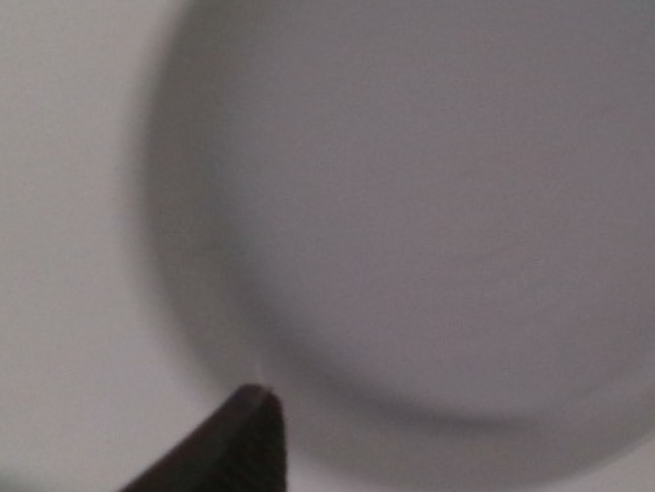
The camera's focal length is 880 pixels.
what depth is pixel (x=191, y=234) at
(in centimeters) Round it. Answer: The estimated depth of pixel (x=191, y=234) from the camera is 26 centimeters.
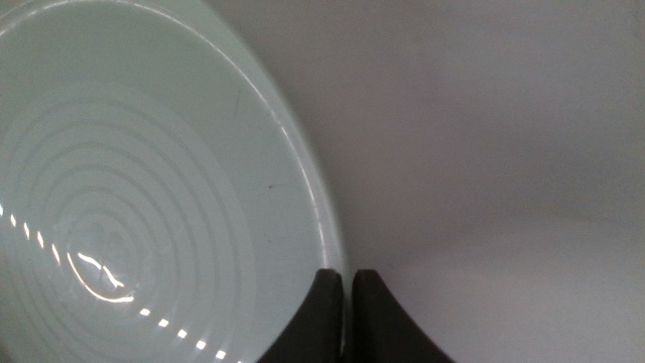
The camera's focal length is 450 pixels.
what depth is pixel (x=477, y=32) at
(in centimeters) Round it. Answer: The estimated depth of pixel (x=477, y=32) from the camera is 11 centimeters.
